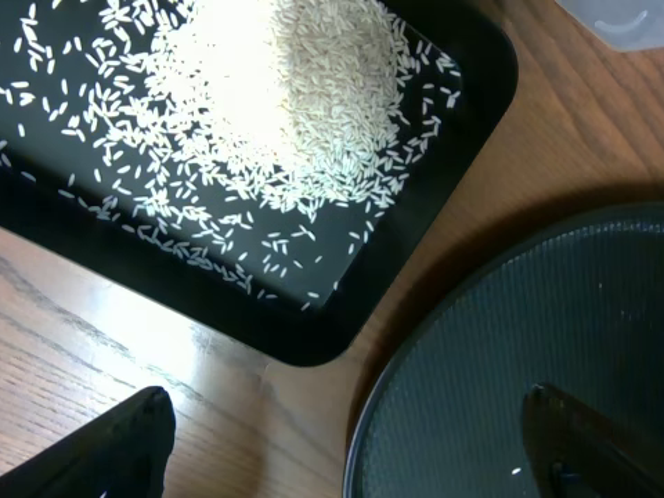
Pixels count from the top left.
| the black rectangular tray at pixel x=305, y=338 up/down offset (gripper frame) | Down 8.1cm. |
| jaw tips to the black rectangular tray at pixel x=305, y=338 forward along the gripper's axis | 13.1cm. |
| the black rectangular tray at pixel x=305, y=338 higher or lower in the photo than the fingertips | Higher. |
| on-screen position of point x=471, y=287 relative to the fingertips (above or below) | Above. |
